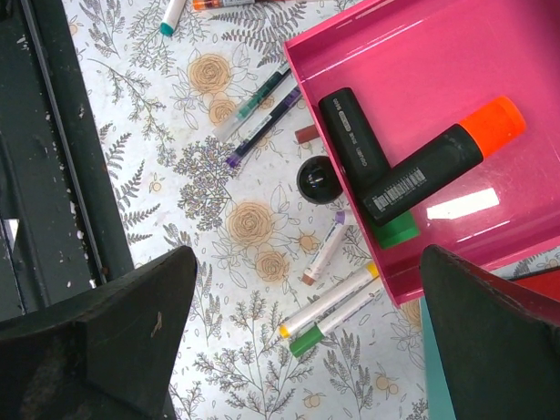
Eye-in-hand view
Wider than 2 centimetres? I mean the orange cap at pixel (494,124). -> Yes.
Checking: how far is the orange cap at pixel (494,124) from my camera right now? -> 22.7 centimetres.
